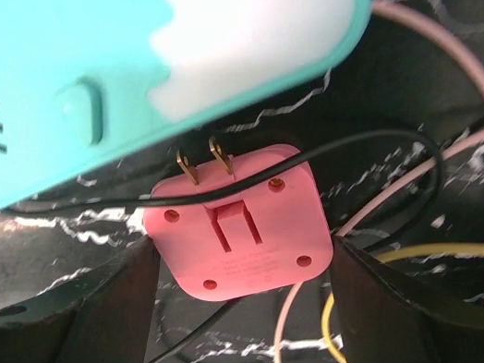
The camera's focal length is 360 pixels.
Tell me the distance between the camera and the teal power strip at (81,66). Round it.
Close to 8 cm.
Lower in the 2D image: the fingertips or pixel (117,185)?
The fingertips are lower in the 2D image.
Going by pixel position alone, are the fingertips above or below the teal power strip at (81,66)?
The fingertips appear below the teal power strip at (81,66) in the camera image.
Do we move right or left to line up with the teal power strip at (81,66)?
Should be left.
